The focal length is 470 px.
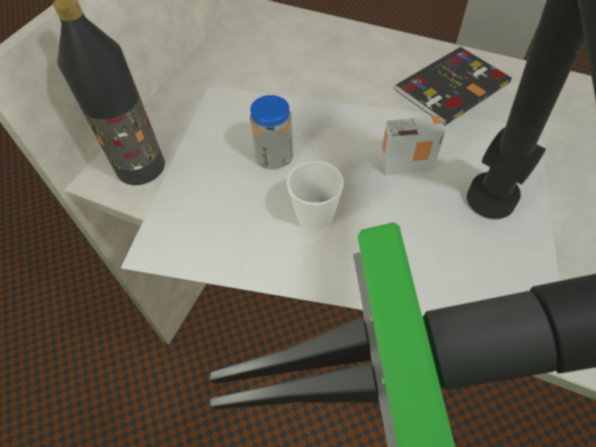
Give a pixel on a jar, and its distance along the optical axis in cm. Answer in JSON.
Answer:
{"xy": [272, 131], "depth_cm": 76.0}

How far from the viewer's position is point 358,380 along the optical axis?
0.809ft

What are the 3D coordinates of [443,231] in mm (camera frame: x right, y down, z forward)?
(238, 13, 756)

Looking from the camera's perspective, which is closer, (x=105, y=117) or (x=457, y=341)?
(x=457, y=341)

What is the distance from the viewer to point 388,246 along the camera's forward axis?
0.270 meters

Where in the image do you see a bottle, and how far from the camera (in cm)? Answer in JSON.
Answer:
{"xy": [107, 96], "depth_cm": 67.3}

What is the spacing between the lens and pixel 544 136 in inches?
34.30

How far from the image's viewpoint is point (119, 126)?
71.9cm

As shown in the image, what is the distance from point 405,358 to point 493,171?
560mm

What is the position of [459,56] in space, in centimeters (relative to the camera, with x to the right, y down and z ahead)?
(34.7, -35.9, 99.4)

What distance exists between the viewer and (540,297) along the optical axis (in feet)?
0.800

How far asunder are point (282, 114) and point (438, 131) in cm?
25.4

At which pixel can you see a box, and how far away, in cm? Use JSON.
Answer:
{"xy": [412, 144], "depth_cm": 76.9}

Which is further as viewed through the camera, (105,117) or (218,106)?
(218,106)

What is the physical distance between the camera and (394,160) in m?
0.797

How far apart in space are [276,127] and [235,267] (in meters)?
0.236

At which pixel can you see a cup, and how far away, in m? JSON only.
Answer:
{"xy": [315, 189], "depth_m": 0.776}

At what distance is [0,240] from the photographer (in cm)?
166.2

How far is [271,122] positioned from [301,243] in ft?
0.654

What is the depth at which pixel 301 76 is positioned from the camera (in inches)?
38.92

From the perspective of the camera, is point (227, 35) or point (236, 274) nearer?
point (236, 274)
